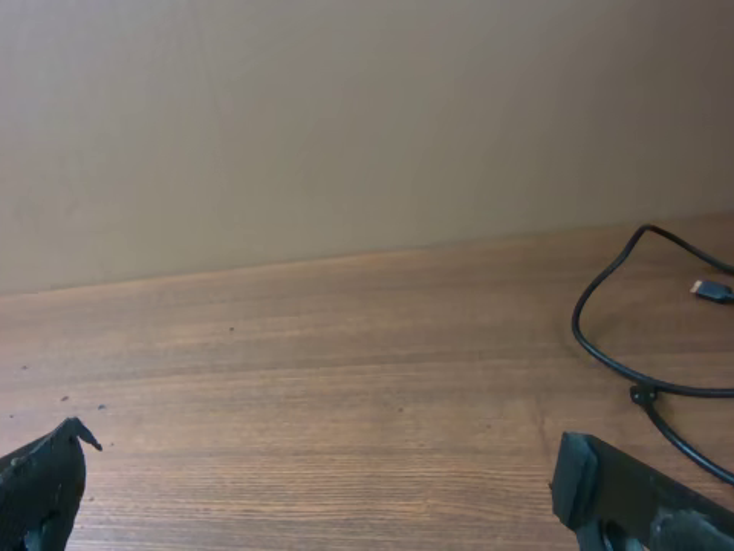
> From pixel (707,312), how far is pixel (633,75)?
(1) 18.0 cm (2) 12.6 cm (3) 36.9 cm (4) 25.8 cm
4
> Quick one: depth of pixel (219,133)?
(1) 92.0 cm (2) 57.9 cm
2
> How far back from the lens is pixel (707,312)?
(1) 42.7 cm (2) 222.2 cm (3) 128.2 cm (4) 74.0 cm
1
> Determine whether pixel (216,493) or pixel (294,60) is closer to the camera.
(1) pixel (294,60) (2) pixel (216,493)
2
> What's the depth to pixel (633,75)?
(1) 106.7 cm (2) 53.0 cm
2
> Which sits closer to the camera, pixel (506,511) or pixel (291,143), in this frame?
(1) pixel (291,143) (2) pixel (506,511)
2
> Estimate the distance that separates pixel (294,60) and pixel (506,511).
(1) 47.5 cm (2) 323.3 cm (3) 90.0 cm (4) 170.6 cm
1
